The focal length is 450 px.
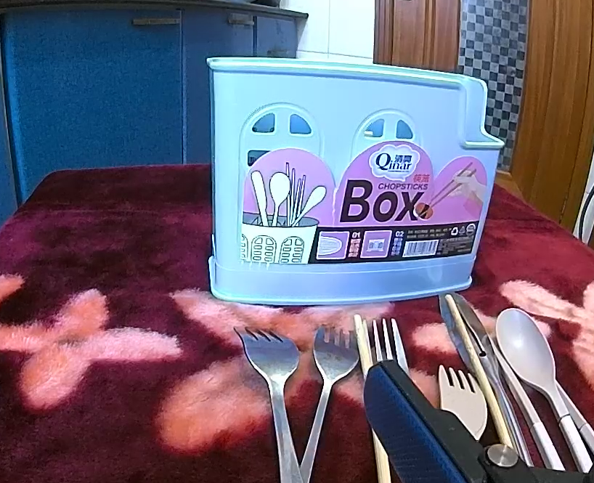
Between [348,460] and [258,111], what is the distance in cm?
16.9

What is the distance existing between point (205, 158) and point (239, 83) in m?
0.942

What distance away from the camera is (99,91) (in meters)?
0.698

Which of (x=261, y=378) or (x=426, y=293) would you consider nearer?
(x=261, y=378)

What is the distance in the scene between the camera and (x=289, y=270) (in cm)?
26.6

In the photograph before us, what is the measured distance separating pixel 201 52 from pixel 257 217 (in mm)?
877

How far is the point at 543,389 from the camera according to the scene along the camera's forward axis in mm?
193

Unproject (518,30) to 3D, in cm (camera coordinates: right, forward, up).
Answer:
(82.1, 131.0, 70.5)

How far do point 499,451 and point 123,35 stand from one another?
84.5 cm

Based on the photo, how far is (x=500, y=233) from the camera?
16.07 inches

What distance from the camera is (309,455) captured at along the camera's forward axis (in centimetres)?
16.4

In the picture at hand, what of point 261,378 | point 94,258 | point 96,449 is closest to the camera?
point 96,449

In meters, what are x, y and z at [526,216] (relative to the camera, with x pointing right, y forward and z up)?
(0.262, 0.456, 0.026)

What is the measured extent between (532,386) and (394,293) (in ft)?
0.380

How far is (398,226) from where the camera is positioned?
0.269 m

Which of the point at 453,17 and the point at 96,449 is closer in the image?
the point at 96,449

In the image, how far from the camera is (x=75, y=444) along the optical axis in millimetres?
146

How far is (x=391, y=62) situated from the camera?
1.500 metres

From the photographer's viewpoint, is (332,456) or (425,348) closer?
(332,456)

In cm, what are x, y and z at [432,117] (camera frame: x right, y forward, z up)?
(8.0, 24.1, 6.8)

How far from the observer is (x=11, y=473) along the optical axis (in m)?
0.125

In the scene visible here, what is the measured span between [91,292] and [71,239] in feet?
0.288

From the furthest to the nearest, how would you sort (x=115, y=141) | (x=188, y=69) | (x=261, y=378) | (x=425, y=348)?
(x=188, y=69) → (x=115, y=141) → (x=425, y=348) → (x=261, y=378)
